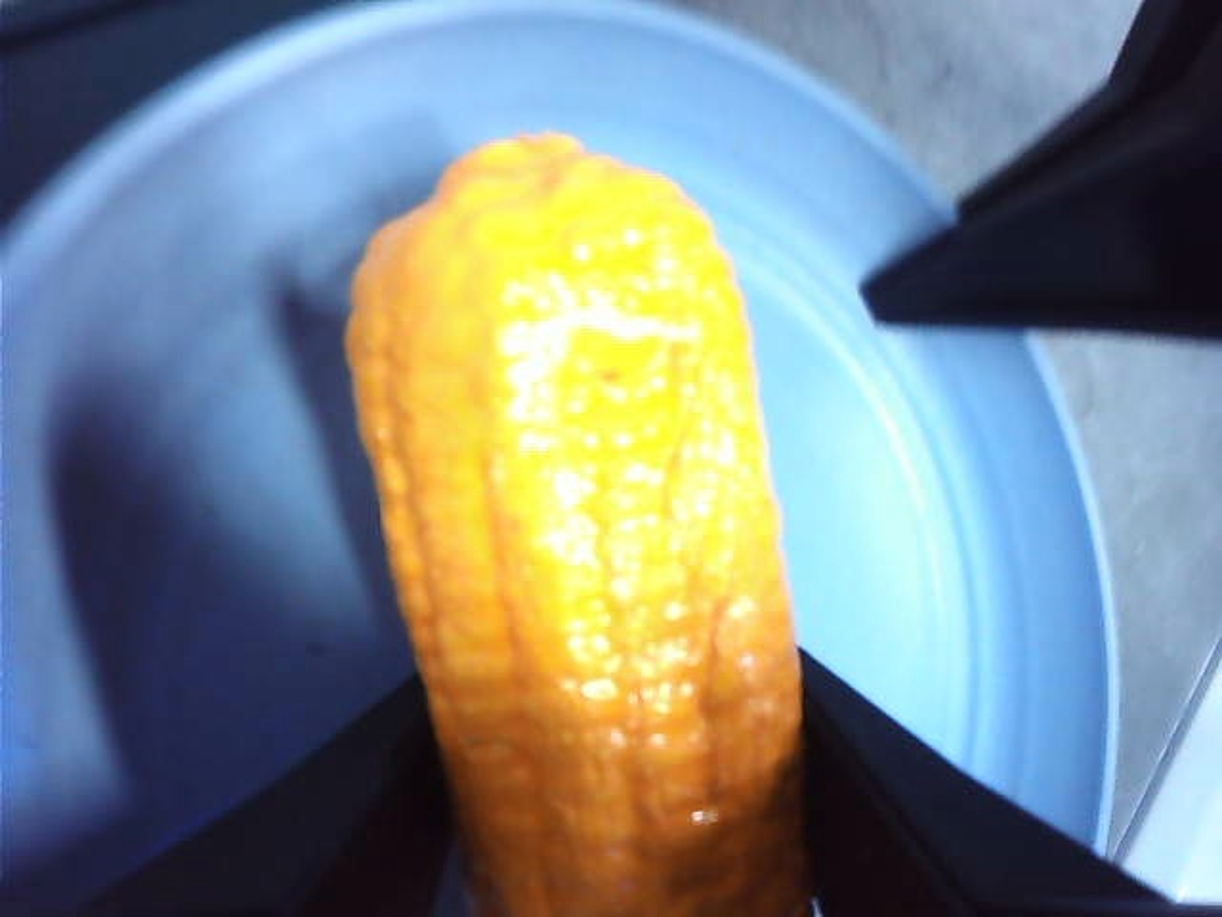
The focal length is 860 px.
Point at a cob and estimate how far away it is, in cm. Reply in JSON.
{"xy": [575, 537], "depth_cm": 8.7}
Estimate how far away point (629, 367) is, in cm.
8.7
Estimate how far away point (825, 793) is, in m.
0.098
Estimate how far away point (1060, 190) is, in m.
0.154
